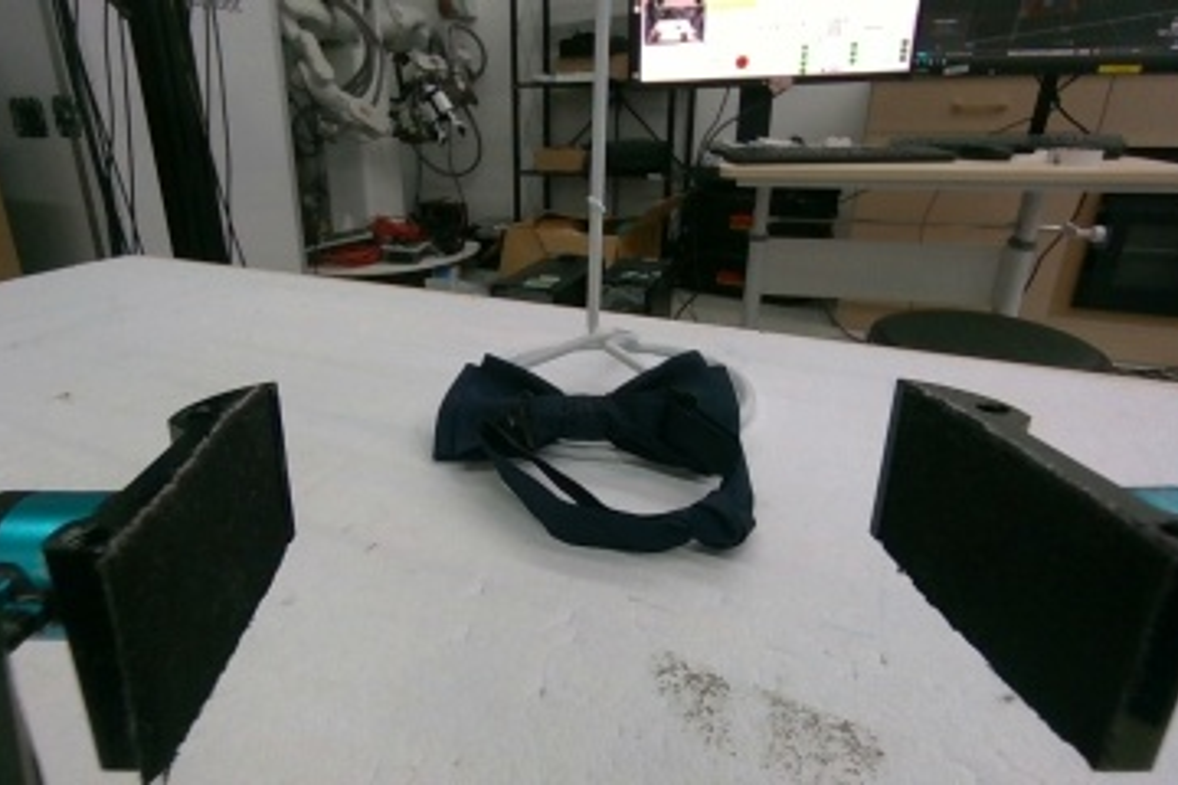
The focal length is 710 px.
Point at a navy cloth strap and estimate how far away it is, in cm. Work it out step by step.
Location: (669, 417)
Edge pixels: (433, 456), (741, 451)
Apparent size = sqrt((741 - 433)^2 + (456 - 451)^2) = 308 px
Physical size ≈ 11.6 cm
Distance = focal length * physical size / apparent size = 710 * 11.6 / 308 = 26.7 cm
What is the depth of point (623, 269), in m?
1.897
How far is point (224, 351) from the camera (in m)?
0.415
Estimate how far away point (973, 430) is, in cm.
8.2
